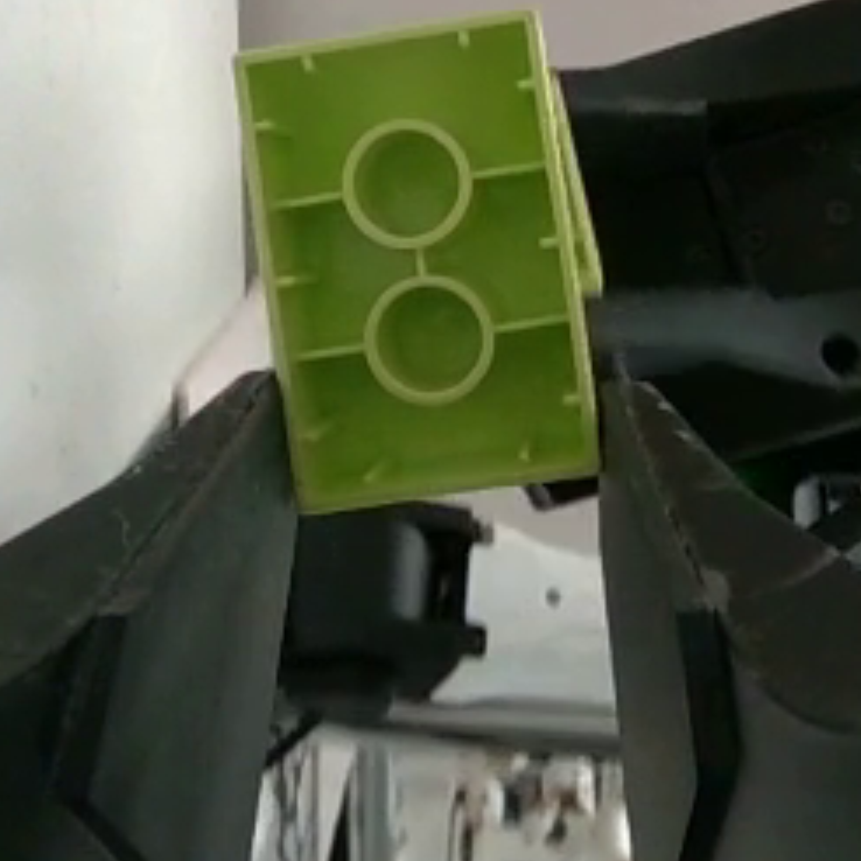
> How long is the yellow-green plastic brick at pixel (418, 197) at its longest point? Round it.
2 inches
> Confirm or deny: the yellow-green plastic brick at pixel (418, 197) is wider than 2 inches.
no
